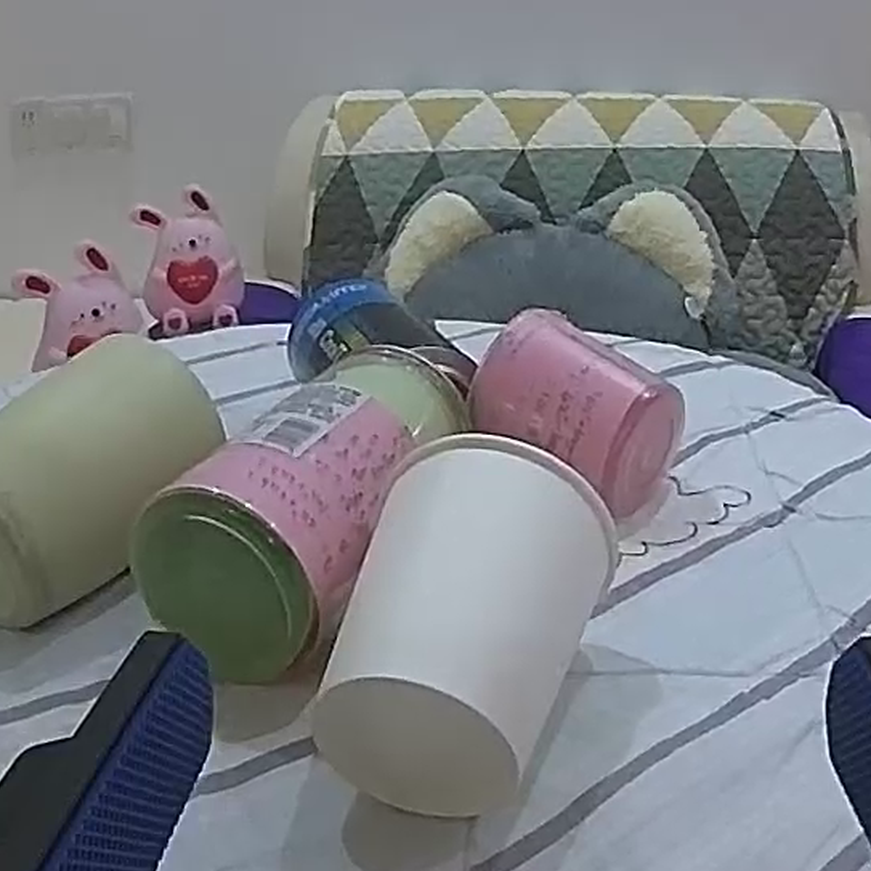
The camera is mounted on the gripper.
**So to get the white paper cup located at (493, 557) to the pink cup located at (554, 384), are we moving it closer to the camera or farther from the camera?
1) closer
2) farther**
2

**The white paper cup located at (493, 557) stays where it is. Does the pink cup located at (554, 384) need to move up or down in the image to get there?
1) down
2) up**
1

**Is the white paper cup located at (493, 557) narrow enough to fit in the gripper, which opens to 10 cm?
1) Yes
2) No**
1

